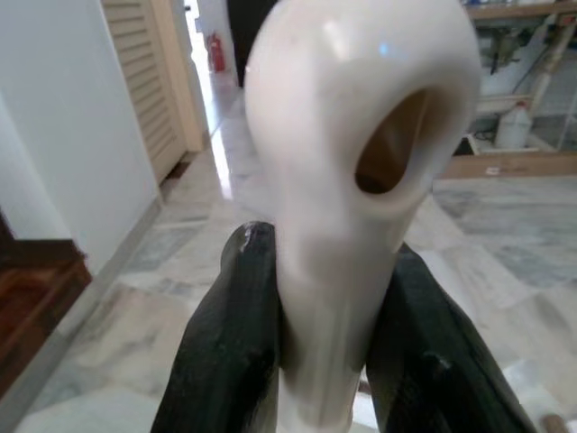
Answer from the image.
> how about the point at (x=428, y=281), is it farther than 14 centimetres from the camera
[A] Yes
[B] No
[B]
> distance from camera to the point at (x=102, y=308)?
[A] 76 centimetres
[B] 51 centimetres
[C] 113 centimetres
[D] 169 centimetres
[C]
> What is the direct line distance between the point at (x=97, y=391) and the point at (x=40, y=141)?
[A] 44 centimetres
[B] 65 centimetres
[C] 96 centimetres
[B]
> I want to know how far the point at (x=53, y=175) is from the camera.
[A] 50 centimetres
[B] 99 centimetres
[B]
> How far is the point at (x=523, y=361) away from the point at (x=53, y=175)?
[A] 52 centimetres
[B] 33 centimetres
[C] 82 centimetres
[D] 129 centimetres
[D]
